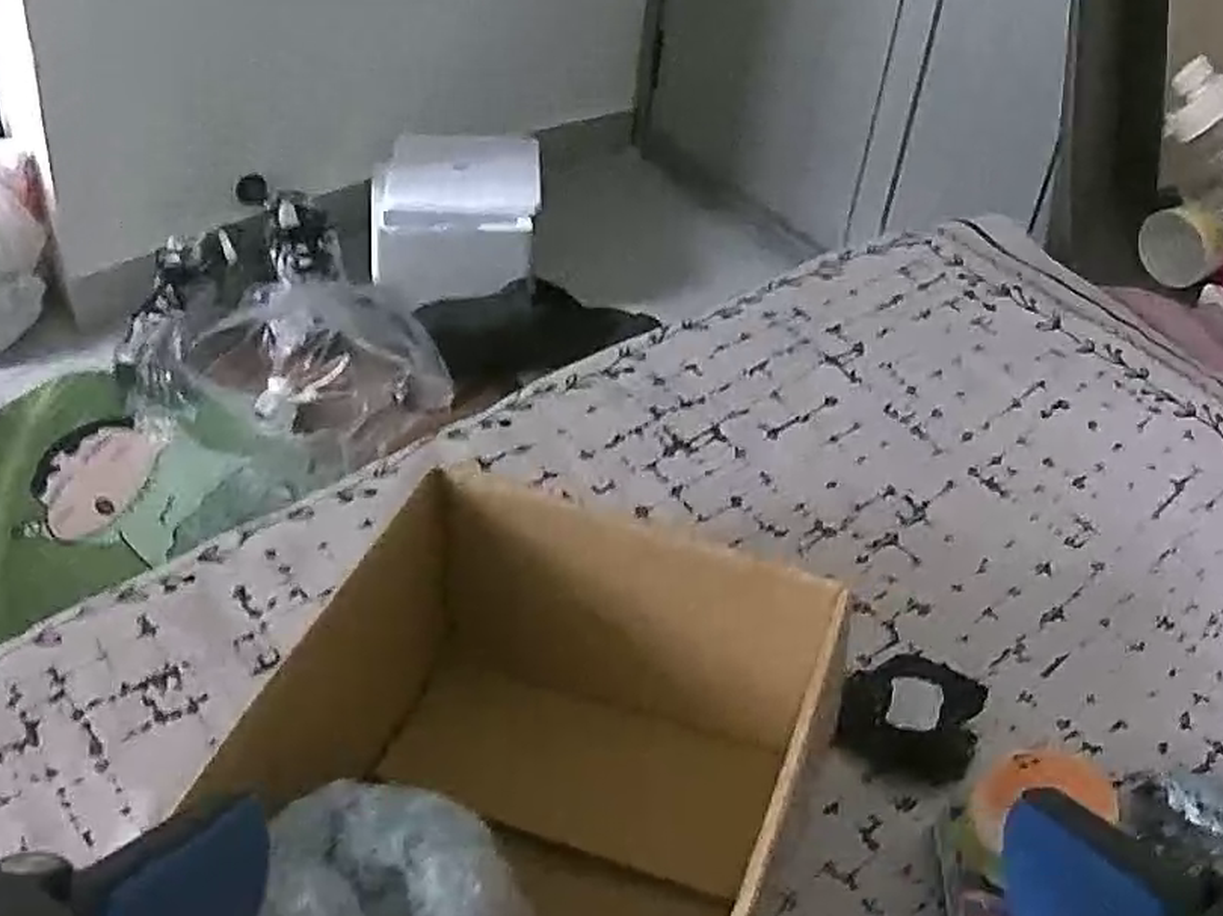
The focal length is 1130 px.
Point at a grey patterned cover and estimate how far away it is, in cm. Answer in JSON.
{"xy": [1035, 500], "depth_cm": 53.0}
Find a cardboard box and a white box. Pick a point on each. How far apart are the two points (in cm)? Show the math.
Cardboard box: pixel (624, 691), depth ≈ 42.2 cm
White box: pixel (447, 201), depth ≈ 130.6 cm
Offset in the image plane ≈ 51.0 cm
Depth offset = 130.6 - 42.2 = 88.4 cm
Straight-line distance = √(offset in the image plane² + depth offset²) = √(51.0² + 88.4²) = 102.1 cm
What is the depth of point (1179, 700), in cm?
45.2
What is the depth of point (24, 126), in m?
1.156
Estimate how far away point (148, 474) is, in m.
1.110
